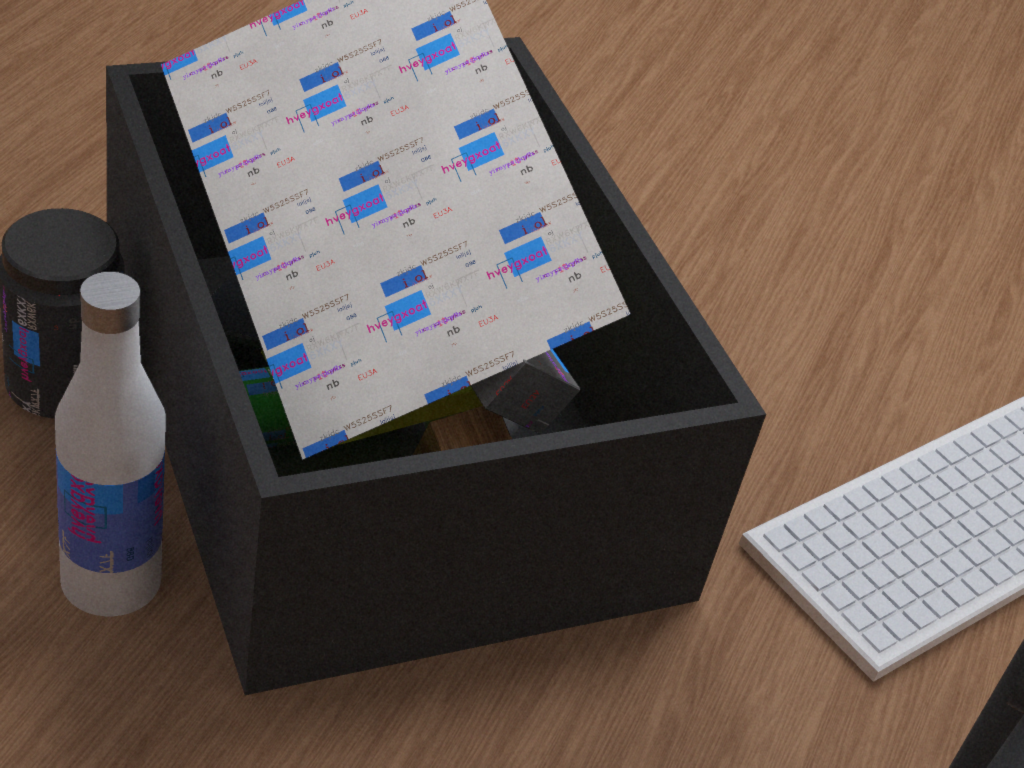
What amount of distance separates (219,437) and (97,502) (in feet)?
0.25

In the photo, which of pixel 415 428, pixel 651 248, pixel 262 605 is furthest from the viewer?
pixel 415 428

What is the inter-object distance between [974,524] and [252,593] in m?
0.52

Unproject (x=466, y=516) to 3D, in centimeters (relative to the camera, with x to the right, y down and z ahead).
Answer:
(-2.5, 7.4, 95.1)

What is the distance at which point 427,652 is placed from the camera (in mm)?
1030

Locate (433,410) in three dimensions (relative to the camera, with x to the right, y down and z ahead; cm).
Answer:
(-4.9, 1.7, 107.2)

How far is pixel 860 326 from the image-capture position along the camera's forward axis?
1.34 meters

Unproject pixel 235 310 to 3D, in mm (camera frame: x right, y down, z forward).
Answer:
(-190, -50, 1170)

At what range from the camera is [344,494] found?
90.0 cm

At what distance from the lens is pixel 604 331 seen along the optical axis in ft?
3.77

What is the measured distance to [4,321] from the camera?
1086 millimetres

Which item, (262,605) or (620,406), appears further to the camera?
(620,406)

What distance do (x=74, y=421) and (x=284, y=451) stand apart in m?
0.23

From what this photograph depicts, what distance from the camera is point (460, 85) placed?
1065 millimetres

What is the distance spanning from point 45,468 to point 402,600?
0.27 meters

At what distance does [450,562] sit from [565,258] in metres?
0.19

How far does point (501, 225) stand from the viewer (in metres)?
1.03

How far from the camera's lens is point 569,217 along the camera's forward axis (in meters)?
1.02

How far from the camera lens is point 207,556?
1.04m

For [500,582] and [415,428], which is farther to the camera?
[415,428]

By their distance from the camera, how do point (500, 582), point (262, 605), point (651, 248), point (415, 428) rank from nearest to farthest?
point (262, 605) < point (500, 582) < point (651, 248) < point (415, 428)

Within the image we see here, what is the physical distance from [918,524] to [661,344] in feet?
0.77
